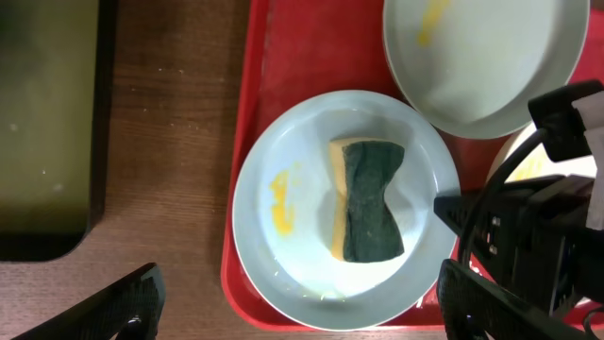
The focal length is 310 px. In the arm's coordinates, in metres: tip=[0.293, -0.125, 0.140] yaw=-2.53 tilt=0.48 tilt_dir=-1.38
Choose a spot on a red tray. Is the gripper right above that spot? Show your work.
Red tray: pixel (315, 56)
Going straight down, the gripper lands at: (261, 210)
Gap right in the picture ≈ 0.042 m
Gap up in the picture ≈ 0.122 m
Picture right, in the arm's axes = (cos(yaw), sin(yaw)) = (cos(-2.53), sin(-2.53)) = (-0.819, -0.574)
Picture up, in the arm's axes = (-sin(yaw), cos(yaw)) = (0.574, -0.819)
Move = gap right × picture right + gap up × picture up = 0.042 × (-0.819, -0.574) + 0.122 × (0.574, -0.819) = (0.036, -0.124) m
Target = tip + move = (0.293, -0.125) + (0.036, -0.124) = (0.329, -0.249) m
Distance to move = √(0.036² + (-0.124)²) = 0.129 m
Lined up (within 0.02 m)? 0.129 ≥ 0.02, so no
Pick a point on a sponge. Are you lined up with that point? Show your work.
Sponge: pixel (365, 157)
Going straight down, the gripper lands at: (261, 210)
Gap right in the picture ≈ 0.071 m
Gap up in the picture ≈ 0.040 m
Picture right, in the arm's axes = (cos(yaw), sin(yaw)) = (cos(-2.53), sin(-2.53)) = (-0.819, -0.574)
Picture up, in the arm's axes = (-sin(yaw), cos(yaw)) = (0.574, -0.819)
Move = gap right × picture right + gap up × picture up = 0.071 × (-0.819, -0.574) + 0.040 × (0.574, -0.819) = (-0.035, -0.074) m
Target = tip + move = (0.293, -0.125) + (-0.035, -0.074) = (0.258, -0.199) m
Distance to move = √((-0.035)² + (-0.074)²) = 0.082 m
Lined up (within 0.02 m)? 0.082 ≥ 0.02, so no
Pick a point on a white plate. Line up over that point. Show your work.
White plate: pixel (483, 53)
Going straight down, the gripper lands at: (261, 210)
Gap right in the picture ≈ 0.196 m
Gap up in the picture ≈ 0.136 m
Picture right, in the arm's axes = (cos(yaw), sin(yaw)) = (cos(-2.53), sin(-2.53)) = (-0.819, -0.574)
Picture up, in the arm's axes = (-sin(yaw), cos(yaw)) = (0.574, -0.819)
Move = gap right × picture right + gap up × picture up = 0.196 × (-0.819, -0.574) + 0.136 × (0.574, -0.819) = (-0.082, -0.224) m
Target = tip + move = (0.293, -0.125) + (-0.082, -0.224) = (0.211, -0.349) m
Distance to move = √((-0.082)² + (-0.224)²) = 0.239 m
Lined up before moving (within 0.02 m)? 0.239 ≥ 0.02, so no
